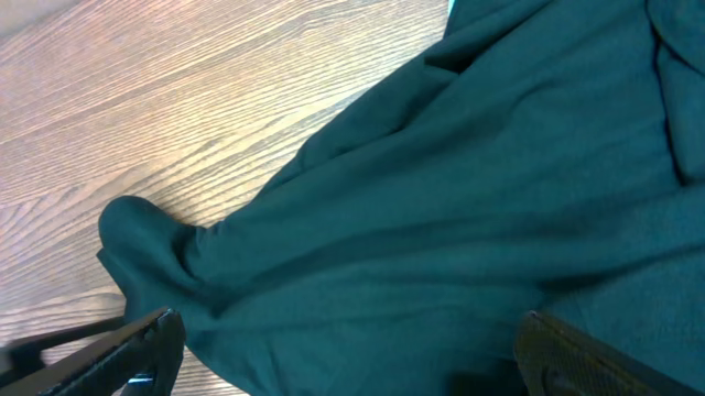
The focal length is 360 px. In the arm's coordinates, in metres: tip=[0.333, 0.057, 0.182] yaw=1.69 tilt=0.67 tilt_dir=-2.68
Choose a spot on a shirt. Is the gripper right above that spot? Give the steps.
Shirt: pixel (441, 221)
Spot straight below the gripper: (411, 289)
Offset right in the picture ≈ 0.023 m
Offset up in the picture ≈ 0.050 m
Picture right, in the arm's axes = (cos(yaw), sin(yaw)) = (cos(1.69), sin(1.69)) = (-0.119, 0.993)
Picture up, in the arm's axes = (-sin(yaw), cos(yaw)) = (-0.993, -0.119)
Move = offset right · picture right + offset up · picture up = 0.023 · (-0.119, 0.993) + 0.050 · (-0.993, -0.119) = (-0.052, 0.017) m
Goal = tip + move = (0.333, 0.057) + (-0.052, 0.017) = (0.281, 0.074) m
Distance to move = √((-0.052)² + 0.017²) = 0.055 m
Lined up (within 0.02 m)? 0.055 ≥ 0.02, so no
